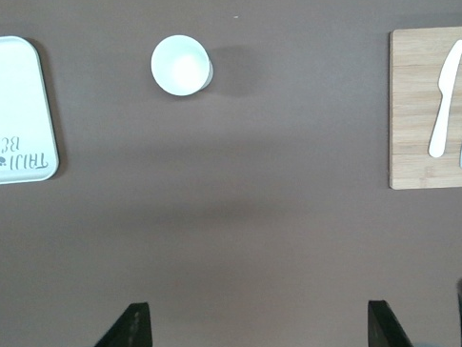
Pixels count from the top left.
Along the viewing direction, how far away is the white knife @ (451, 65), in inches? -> About 21.0 inches from the camera.
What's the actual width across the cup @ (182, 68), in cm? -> I'd say 7.7 centimeters.
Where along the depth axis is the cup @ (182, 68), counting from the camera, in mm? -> Looks like 502 millimeters.
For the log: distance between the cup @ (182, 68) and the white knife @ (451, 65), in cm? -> Best guess: 38.3 centimeters.
